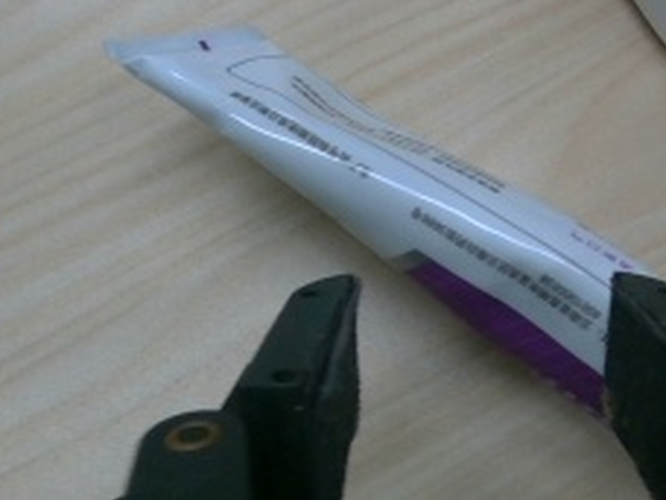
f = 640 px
* **the toothpaste tube at (460, 235) compared to point (48, 399), nearer:** the toothpaste tube at (460, 235)
* **point (194, 27) distance to camera:** 177 mm
* **the toothpaste tube at (460, 235) to point (59, 103) dist:** 110 mm
* **depth to point (59, 103):** 173 mm
* **camera range to point (270, 197):** 158 mm
